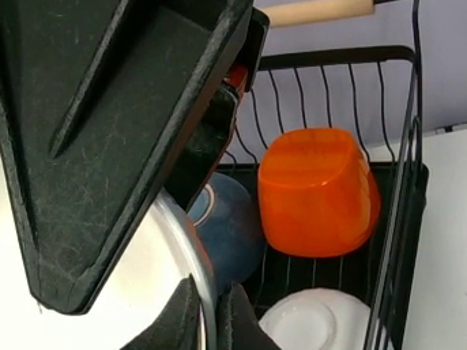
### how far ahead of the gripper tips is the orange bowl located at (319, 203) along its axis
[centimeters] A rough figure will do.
23 centimeters

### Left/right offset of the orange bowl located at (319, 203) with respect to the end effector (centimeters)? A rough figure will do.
7 centimeters to the right

